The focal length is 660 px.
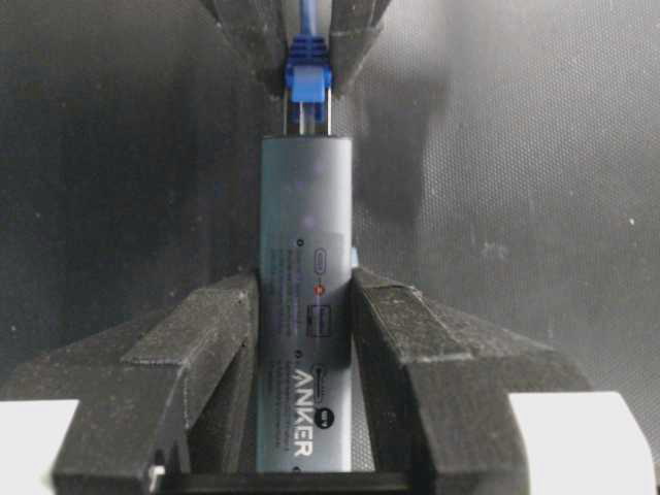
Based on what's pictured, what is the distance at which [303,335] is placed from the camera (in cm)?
14.7

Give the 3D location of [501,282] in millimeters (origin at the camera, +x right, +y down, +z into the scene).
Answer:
(51, 11, 182)

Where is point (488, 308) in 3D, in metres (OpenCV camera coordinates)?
(0.047, 0.018, 0.181)

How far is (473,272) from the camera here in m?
0.182

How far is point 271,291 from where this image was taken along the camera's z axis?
0.493 ft

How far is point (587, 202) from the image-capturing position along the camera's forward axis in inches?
7.27

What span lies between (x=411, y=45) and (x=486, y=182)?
1.73 inches

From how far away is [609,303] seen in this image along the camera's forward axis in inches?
7.17

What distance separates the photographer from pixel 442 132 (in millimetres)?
185

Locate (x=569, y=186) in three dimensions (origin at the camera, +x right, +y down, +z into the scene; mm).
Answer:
(71, -16, 185)

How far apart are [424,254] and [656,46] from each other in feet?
0.300

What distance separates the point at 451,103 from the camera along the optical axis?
0.608ft

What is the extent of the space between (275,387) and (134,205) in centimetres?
6.5

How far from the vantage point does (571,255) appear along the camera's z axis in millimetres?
183

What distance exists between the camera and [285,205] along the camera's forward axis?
151 mm

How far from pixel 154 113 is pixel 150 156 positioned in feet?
0.038

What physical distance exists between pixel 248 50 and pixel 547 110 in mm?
98

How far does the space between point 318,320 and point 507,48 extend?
0.099 metres
